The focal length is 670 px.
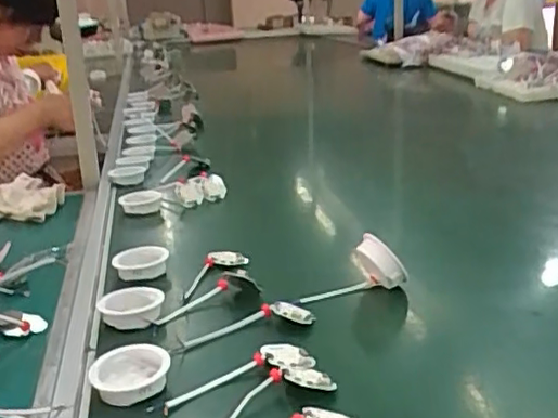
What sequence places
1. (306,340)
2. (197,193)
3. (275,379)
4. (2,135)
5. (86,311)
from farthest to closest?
1. (2,135)
2. (197,193)
3. (86,311)
4. (306,340)
5. (275,379)

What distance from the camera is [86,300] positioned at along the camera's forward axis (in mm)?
819

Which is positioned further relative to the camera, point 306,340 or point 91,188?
point 91,188

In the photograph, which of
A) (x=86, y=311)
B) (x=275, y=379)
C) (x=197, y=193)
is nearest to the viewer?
(x=275, y=379)

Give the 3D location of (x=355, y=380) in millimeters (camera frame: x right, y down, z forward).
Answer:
(73, 164, 644)

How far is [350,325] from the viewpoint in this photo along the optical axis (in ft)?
2.51

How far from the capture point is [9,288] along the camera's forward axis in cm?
85.5

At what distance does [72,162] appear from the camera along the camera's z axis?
1.66 meters

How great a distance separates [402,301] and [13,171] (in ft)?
2.94

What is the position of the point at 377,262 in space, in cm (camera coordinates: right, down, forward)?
(11.8, 6.4, 81.0)

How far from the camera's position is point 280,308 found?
2.466ft

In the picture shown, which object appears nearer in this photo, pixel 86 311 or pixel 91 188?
pixel 86 311

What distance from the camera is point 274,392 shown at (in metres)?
0.60

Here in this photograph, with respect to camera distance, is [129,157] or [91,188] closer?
[91,188]

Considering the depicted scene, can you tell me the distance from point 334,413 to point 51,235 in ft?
2.19

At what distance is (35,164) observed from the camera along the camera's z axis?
1404mm

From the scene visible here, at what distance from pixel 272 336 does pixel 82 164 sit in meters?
0.70

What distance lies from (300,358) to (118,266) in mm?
325

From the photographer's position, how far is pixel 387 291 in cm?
82.9

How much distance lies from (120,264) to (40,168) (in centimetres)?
64.8

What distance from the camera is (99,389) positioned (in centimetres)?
59.1

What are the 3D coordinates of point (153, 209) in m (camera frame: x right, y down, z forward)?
(-0.210, 0.001, 1.122)

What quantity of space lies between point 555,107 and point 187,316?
2176mm
